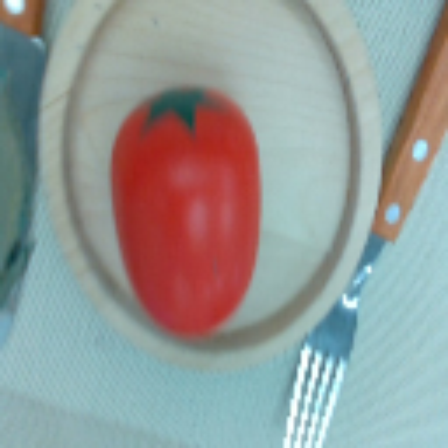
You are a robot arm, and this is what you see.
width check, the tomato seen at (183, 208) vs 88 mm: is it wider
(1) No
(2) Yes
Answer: 1
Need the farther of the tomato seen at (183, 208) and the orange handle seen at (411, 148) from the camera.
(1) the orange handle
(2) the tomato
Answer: 1
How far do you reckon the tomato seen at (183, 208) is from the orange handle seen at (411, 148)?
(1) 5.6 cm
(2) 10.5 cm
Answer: 2
